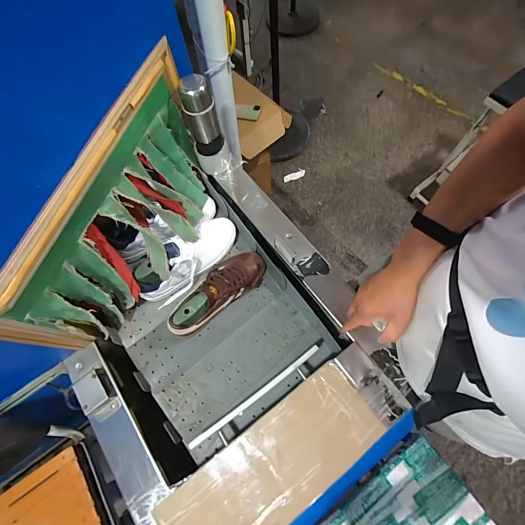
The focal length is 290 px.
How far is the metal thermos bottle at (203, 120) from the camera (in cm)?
66.5
